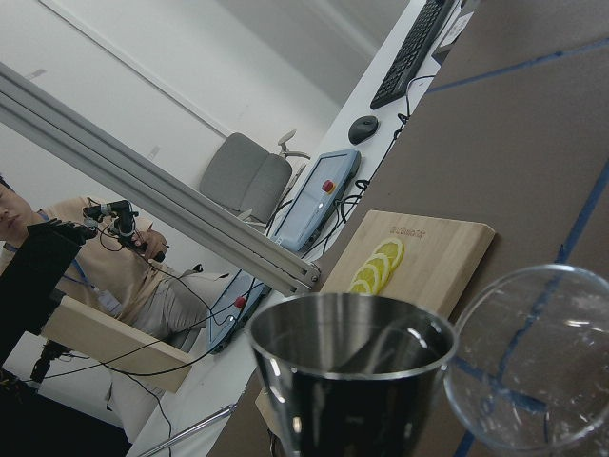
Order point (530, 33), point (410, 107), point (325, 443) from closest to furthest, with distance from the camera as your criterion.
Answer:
point (325, 443) < point (530, 33) < point (410, 107)

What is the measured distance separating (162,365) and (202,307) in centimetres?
31.4

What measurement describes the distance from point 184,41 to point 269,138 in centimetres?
71.7

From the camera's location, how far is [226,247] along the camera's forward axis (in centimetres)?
64.7

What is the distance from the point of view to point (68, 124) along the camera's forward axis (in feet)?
1.828

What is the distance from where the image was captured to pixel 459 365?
164 mm

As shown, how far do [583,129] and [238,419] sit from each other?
59.3cm

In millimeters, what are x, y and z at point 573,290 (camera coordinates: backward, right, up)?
(-147, 90, -20)

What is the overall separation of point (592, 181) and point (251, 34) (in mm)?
2569

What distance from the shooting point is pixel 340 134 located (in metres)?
1.348

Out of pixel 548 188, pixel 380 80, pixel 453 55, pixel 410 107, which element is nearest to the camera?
pixel 548 188

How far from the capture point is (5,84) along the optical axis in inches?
20.87

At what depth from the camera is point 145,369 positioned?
1.231 meters

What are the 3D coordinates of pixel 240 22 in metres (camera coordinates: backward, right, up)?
(-2.600, -0.380, 1.226)

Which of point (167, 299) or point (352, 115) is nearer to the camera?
point (352, 115)

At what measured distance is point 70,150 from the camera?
0.562 m

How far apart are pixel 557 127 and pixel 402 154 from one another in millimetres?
271

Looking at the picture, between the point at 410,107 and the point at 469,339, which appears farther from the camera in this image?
the point at 410,107

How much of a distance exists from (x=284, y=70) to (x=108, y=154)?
2.327 meters

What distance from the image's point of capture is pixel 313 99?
280.9 cm

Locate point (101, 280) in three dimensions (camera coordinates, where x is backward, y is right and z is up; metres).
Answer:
(-1.628, -0.749, -0.182)

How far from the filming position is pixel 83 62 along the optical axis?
2.288 metres

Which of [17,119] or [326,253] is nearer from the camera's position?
[17,119]
